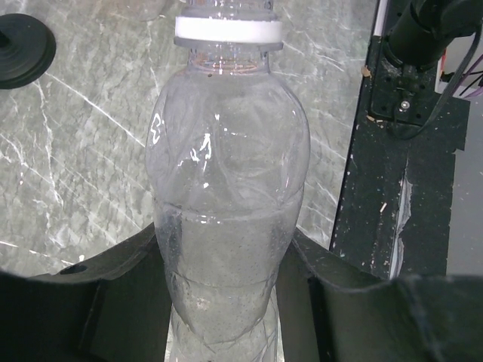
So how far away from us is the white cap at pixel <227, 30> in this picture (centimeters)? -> 7.6 centimeters
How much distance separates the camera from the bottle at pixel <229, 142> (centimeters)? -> 8.0 centimeters
